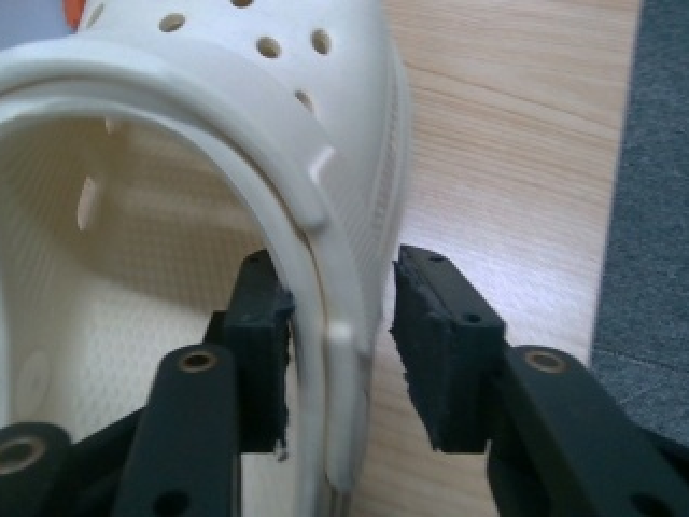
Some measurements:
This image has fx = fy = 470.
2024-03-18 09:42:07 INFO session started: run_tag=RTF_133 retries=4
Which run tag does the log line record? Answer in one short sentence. The run tag recorded is RTF_133.
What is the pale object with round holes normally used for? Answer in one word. Footwear
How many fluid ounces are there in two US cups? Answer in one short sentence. Two US cups hold 16 US fluid ounces.
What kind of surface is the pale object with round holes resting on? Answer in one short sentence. It is resting on a light surface with a wood grain.
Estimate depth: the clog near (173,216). 166 mm
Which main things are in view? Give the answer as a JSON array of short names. ["cream clog", "black gripper jaws", "wood-grain surface", "blue-grey carpet"]
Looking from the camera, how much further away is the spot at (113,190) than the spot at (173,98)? 88 mm
